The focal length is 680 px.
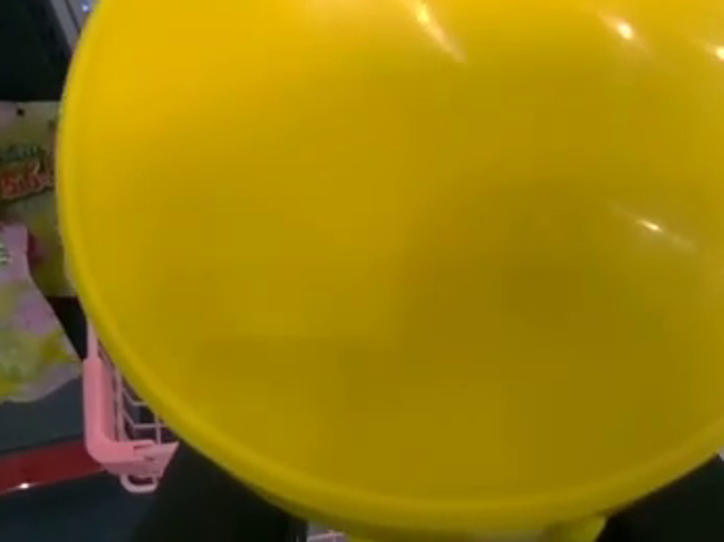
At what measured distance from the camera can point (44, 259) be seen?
69.4 centimetres

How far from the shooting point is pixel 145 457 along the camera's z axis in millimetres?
442

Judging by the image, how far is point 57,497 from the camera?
3.339 ft

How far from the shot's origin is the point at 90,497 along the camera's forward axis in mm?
1020

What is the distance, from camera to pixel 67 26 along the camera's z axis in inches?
25.50

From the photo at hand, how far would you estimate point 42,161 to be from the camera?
66.5cm

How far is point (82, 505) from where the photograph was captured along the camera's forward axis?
1.01 metres

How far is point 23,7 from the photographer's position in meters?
0.60
